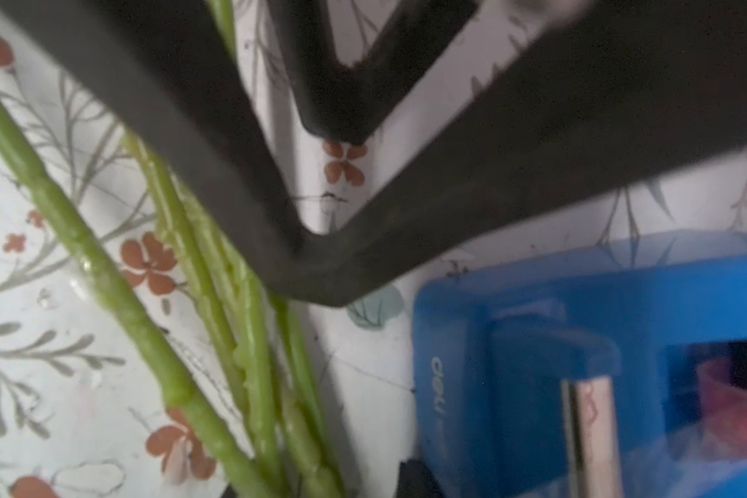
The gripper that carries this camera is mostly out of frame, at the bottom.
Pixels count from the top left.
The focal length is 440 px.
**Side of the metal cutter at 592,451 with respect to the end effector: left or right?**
right

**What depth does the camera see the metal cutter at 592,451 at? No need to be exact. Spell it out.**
seventy-four millimetres

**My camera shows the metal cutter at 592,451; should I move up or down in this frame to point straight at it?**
up

